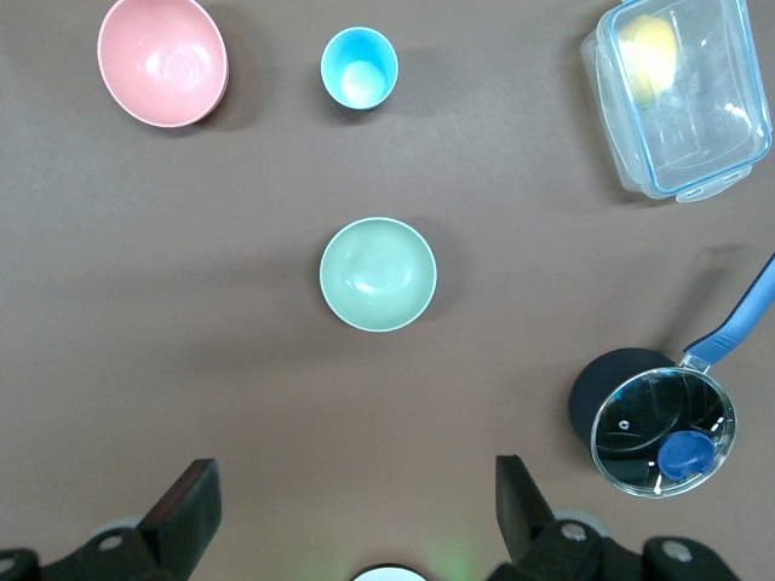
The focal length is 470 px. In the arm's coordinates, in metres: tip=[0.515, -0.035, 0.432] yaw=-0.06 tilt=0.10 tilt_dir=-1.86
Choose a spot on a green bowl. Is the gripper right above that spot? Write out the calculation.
Green bowl: pixel (378, 265)
Going straight down, the gripper lands at: (386, 266)
Offset right in the picture ~ -0.010 m
Offset up in the picture ~ 0.001 m
Picture right, in the arm's axes = (cos(yaw), sin(yaw)) = (cos(-0.06), sin(-0.06)) = (0.998, -0.060)
Picture up, in the arm's axes = (-sin(yaw), cos(yaw)) = (0.060, 0.998)
Move = offset right * picture right + offset up * picture up = -0.010 * (0.998, -0.060) + 0.001 * (0.060, 0.998) = (-0.010, 0.002) m
New position = tip + move = (0.515, -0.035) + (-0.010, 0.002) = (0.505, -0.033) m
Length of the move = sqrt((-0.010)**2 + 0.002**2) = 0.010 m
Lined up (within 0.02 m)? 0.010 < 0.02, so yes
